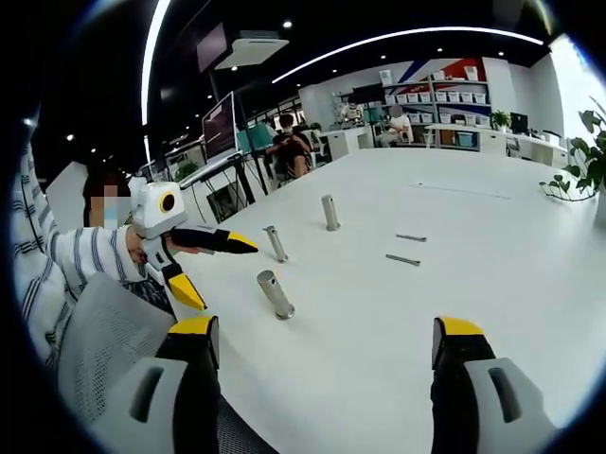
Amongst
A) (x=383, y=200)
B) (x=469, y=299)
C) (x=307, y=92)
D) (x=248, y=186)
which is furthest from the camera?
(x=307, y=92)

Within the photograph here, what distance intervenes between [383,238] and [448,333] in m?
0.247

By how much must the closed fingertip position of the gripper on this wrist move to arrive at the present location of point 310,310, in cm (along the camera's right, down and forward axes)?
(-1.1, 3.2, 10.2)

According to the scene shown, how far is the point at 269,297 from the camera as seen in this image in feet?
0.682

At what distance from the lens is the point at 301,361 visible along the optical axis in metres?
0.169

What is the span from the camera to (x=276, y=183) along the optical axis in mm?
2443

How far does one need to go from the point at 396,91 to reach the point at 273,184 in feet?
14.066

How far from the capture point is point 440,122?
3596mm

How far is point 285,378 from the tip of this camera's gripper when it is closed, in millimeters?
91

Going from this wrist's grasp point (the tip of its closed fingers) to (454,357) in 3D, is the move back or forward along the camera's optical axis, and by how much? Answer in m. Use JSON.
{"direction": "back", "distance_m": 0.066}

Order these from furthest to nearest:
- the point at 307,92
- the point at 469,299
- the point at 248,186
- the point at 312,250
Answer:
the point at 307,92 → the point at 248,186 → the point at 312,250 → the point at 469,299

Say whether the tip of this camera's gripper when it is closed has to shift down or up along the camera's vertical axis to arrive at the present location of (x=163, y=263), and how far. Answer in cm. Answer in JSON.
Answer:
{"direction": "up", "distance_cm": 2.5}

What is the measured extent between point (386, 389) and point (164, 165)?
510.3cm

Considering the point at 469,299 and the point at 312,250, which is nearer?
the point at 469,299

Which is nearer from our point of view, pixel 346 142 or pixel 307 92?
pixel 346 142

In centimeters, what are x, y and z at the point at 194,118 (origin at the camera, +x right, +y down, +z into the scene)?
(-313.9, -294.1, 388.5)

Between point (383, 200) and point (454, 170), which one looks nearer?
point (383, 200)

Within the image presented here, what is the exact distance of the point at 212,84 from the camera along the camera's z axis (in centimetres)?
62.0

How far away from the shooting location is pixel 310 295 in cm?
24.9

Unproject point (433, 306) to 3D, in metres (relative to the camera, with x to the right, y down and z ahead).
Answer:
(0.128, 0.082, 0.183)

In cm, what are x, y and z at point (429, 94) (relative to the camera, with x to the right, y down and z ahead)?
(273.5, -333.6, 341.2)

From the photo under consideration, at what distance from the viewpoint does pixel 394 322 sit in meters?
0.184

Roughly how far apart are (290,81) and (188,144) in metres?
3.414

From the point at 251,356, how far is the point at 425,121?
5440 millimetres

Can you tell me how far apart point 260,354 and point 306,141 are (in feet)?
8.878

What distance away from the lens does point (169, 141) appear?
386.1 centimetres

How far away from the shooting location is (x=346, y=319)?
0.205m
